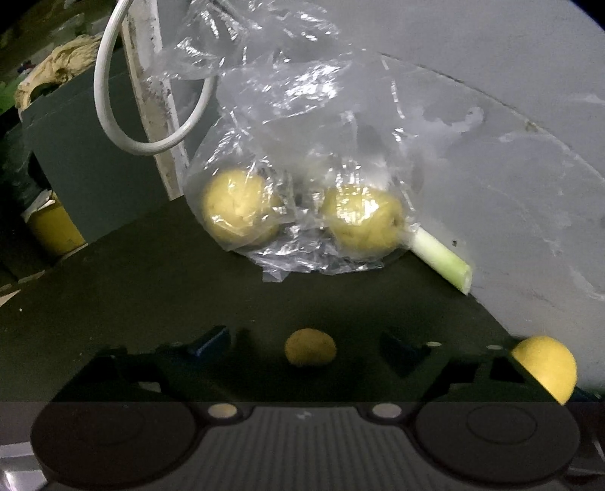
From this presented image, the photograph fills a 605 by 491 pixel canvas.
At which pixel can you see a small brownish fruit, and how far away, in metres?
(310, 347), 0.155 metres

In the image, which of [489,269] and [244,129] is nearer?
[244,129]

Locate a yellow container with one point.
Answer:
(53, 230)

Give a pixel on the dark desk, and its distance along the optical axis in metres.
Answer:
(132, 286), 0.199 metres

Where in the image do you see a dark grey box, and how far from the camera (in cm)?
(95, 161), 64.9 cm

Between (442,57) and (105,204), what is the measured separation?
1002 mm

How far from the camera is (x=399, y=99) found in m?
0.171

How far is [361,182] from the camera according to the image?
0.588 feet

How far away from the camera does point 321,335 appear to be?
0.521ft

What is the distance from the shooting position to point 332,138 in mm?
156

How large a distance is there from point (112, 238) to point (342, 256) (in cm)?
22.1

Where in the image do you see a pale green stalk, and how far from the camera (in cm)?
(440,259), 20.1 cm

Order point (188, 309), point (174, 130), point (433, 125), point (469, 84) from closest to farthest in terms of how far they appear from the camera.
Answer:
point (469, 84) → point (433, 125) → point (188, 309) → point (174, 130)

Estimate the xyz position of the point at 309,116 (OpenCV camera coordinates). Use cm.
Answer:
(0.2, -8.1, 14.0)

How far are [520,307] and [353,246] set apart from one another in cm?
14.0

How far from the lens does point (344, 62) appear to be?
0.127m

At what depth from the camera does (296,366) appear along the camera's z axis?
0.523 ft

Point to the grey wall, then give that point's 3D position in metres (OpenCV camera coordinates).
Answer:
[472, 113], at (0.105, -0.093, 0.134)

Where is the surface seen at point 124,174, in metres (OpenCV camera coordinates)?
(-0.592, -0.287, 0.746)

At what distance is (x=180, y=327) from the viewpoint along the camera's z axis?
0.181 meters

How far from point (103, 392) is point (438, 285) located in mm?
222

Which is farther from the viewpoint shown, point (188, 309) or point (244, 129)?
point (188, 309)

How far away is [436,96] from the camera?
14.9 centimetres
